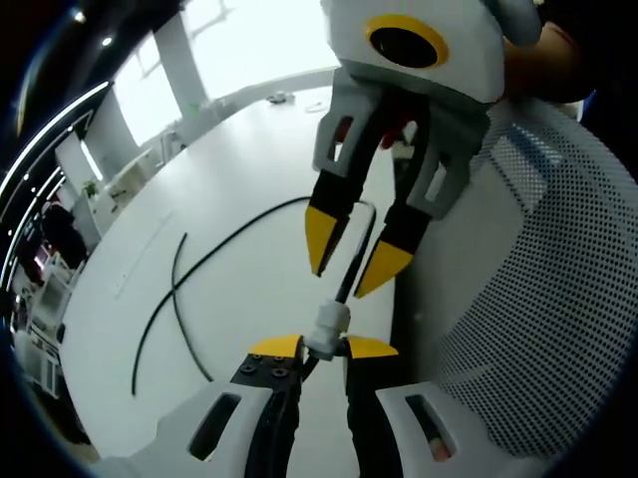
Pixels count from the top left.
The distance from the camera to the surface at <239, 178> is 20 inches.
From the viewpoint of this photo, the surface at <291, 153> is 21 inches away.
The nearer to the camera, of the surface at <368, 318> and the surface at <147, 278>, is the surface at <368, 318>.
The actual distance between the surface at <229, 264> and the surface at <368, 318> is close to 9 inches.
